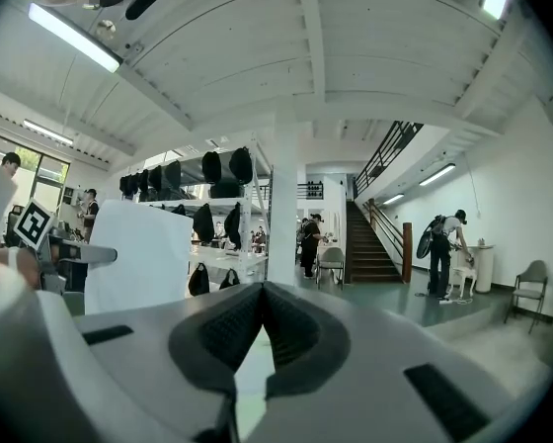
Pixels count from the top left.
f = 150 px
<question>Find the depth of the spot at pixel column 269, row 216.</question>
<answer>About 1.40 metres.</answer>
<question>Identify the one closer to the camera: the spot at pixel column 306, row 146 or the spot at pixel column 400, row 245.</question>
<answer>The spot at pixel column 400, row 245.</answer>
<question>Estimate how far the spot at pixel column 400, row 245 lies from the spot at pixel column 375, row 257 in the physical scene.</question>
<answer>About 0.62 metres.</answer>
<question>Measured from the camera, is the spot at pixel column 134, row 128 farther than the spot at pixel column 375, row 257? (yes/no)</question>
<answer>No.</answer>
